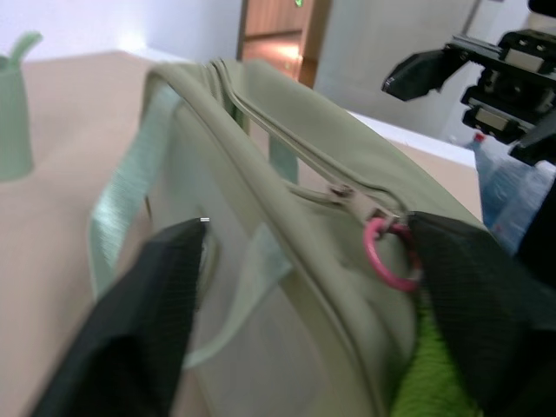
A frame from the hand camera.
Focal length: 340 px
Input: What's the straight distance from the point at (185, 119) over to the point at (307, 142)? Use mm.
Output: The 3D distance between the point at (185, 119) and the point at (307, 142) comes to 55 mm.
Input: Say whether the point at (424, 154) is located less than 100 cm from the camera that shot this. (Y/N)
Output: Y
